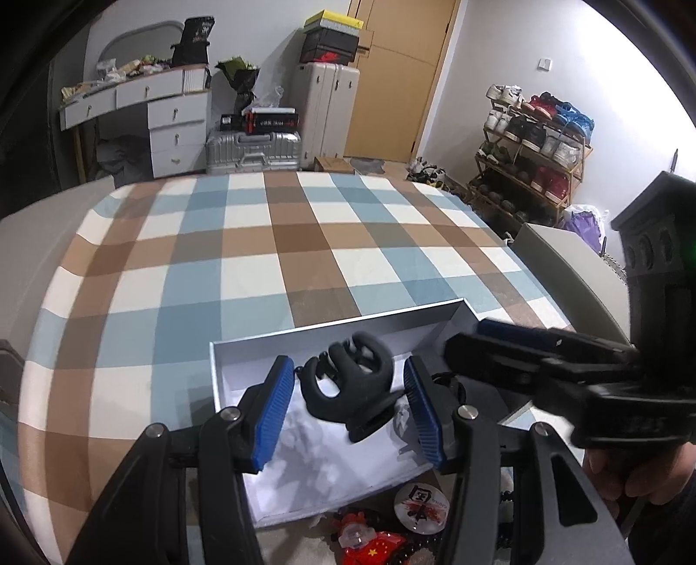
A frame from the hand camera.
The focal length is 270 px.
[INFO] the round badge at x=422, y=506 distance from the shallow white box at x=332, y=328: 13.2 cm
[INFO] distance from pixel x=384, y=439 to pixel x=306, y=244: 23.5 cm
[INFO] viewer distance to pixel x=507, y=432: 6.8 cm
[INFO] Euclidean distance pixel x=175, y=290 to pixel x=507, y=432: 27.9 cm
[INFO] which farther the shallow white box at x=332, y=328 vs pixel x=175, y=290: pixel x=175, y=290
